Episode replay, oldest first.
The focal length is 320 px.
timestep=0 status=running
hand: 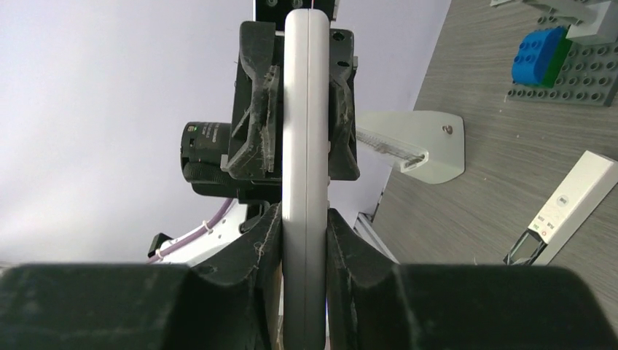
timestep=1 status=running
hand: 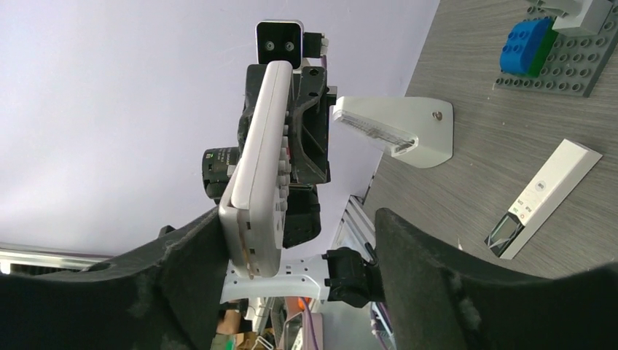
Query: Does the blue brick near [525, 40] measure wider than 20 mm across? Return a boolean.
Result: True
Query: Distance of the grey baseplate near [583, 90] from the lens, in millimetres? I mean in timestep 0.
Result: Looks like 343 mm.
